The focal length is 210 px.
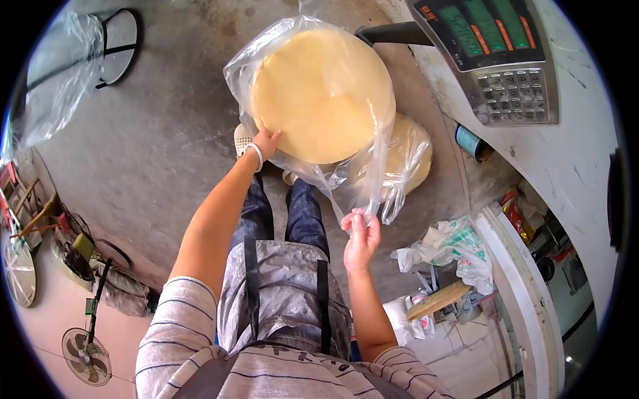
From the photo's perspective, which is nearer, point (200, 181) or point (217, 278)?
point (217, 278)

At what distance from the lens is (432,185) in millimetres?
1074

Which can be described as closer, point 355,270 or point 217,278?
point 217,278

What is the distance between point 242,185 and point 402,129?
0.584m

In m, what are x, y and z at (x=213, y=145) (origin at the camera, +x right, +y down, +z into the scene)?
(-0.415, -0.237, 0.775)

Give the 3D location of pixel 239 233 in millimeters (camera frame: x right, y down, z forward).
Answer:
(-212, 95, 575)

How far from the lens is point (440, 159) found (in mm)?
936

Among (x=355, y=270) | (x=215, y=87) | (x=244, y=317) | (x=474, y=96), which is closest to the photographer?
(x=474, y=96)

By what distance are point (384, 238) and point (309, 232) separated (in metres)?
0.933

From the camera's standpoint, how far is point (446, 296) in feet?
4.616

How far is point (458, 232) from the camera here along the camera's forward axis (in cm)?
125.2

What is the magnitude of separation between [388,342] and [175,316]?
37.1 centimetres

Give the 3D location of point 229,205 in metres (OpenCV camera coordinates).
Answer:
(-0.144, 0.008, 0.337)

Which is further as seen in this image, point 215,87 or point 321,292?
point 215,87

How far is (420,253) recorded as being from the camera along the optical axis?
4.723 ft

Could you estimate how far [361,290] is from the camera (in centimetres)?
35.6

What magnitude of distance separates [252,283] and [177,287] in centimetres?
27.2

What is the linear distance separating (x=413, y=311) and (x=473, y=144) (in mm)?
1635

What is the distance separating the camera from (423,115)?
0.768 meters

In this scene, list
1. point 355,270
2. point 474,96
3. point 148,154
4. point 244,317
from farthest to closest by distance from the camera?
1. point 148,154
2. point 244,317
3. point 355,270
4. point 474,96

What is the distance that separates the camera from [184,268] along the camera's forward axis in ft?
0.726

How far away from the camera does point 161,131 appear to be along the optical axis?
0.683 m

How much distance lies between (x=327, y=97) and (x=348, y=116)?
0.282 ft
